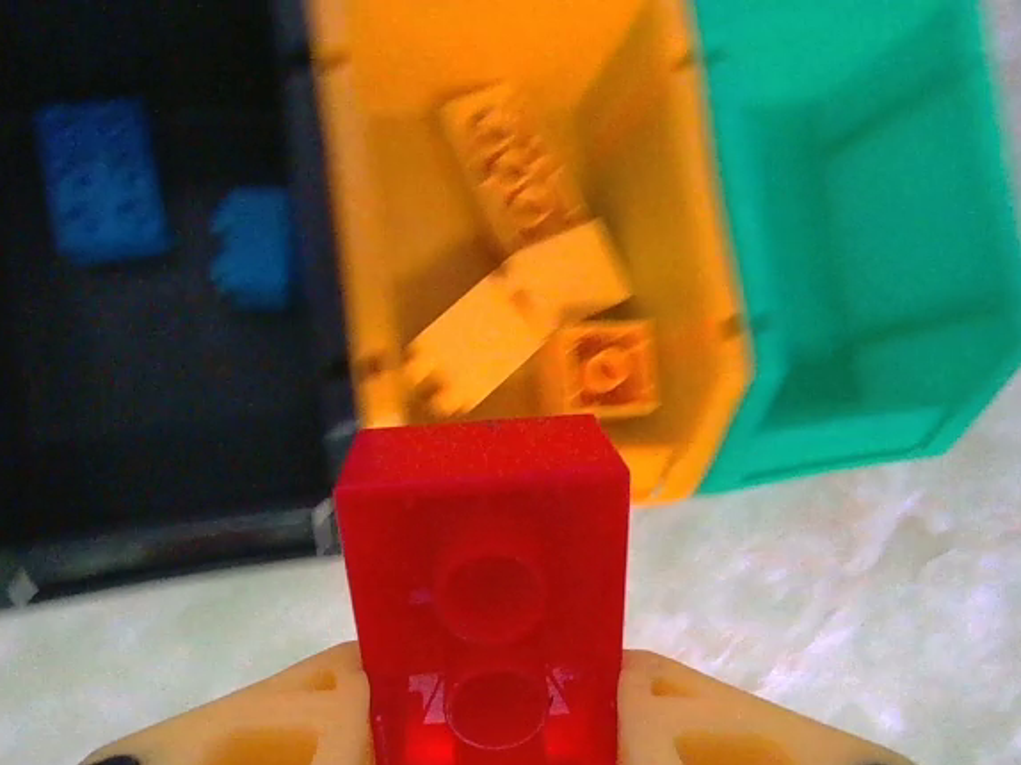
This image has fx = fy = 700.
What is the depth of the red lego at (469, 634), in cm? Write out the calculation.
True size ≈ 2.9 cm
Opposite edges: (358, 634), (621, 634)
Size in the image = 621 - 358 = 263 px
Distance from the camera = focal length · true size / size in the image = 700 · 2.9 / 263 = 7.7 cm
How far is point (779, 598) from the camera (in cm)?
30.5
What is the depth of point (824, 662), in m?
0.31
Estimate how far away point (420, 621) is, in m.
0.08
